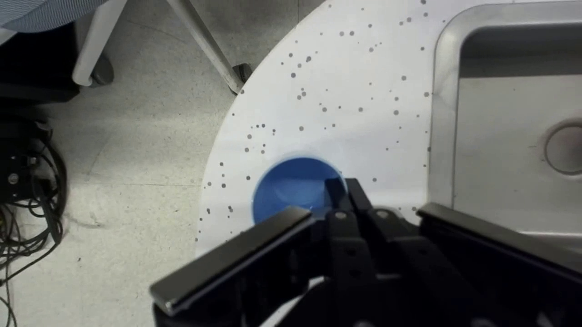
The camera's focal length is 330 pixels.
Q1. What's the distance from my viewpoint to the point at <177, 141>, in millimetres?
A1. The point at <177, 141> sits about 830 mm away.

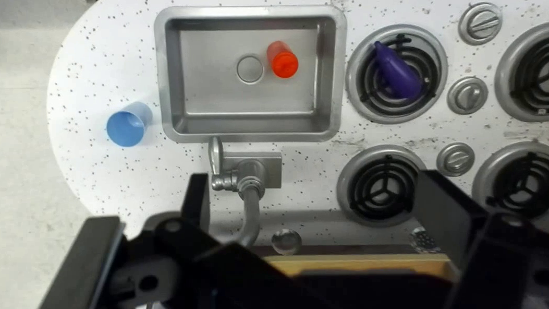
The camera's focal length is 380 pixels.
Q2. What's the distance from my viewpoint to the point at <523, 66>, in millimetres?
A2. The point at <523, 66> sits about 503 mm away.

